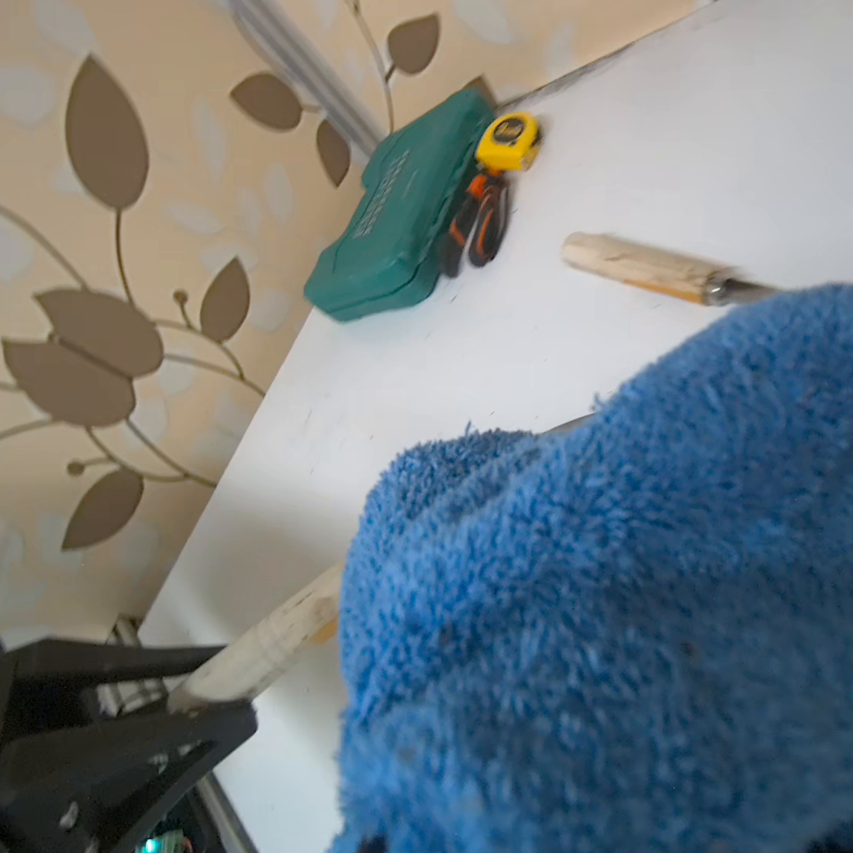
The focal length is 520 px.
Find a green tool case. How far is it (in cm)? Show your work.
Location: (376, 271)
Endpoints: (352, 319), (471, 89)
Size in the image = sqrt((471 - 352)**2 + (319 - 89)**2) = 259 px
Real size ~ 26.5 cm
Distance from the camera = focal length * real size / size in the image = 520 * 26.5 / 259 = 53.2 cm
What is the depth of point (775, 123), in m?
0.342
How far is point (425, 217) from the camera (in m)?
0.517
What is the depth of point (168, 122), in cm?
66.2
